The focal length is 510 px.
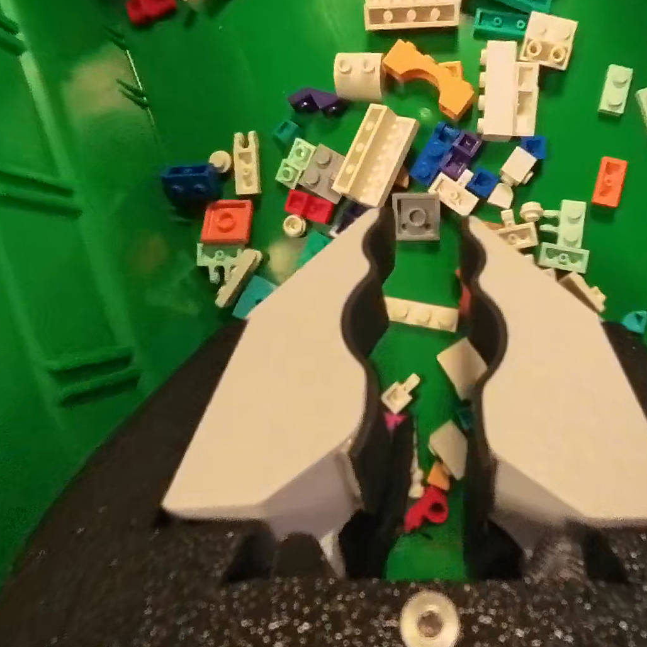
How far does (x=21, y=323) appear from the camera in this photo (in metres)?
0.122

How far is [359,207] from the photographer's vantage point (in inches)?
6.98

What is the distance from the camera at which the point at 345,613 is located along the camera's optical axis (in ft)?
0.178

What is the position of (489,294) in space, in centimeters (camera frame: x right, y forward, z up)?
(3.4, 9.6, 0.6)

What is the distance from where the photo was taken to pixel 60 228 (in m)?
0.140

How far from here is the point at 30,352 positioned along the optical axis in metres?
0.122

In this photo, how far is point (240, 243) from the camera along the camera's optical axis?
0.184 meters

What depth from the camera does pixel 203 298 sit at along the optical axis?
0.188 meters

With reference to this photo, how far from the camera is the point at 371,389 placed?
8.2 cm

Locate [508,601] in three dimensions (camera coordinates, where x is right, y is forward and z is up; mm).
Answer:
(20, 52, -28)

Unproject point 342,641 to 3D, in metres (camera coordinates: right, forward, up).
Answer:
(0.003, 0.052, -0.030)

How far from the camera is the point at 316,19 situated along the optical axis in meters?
0.177
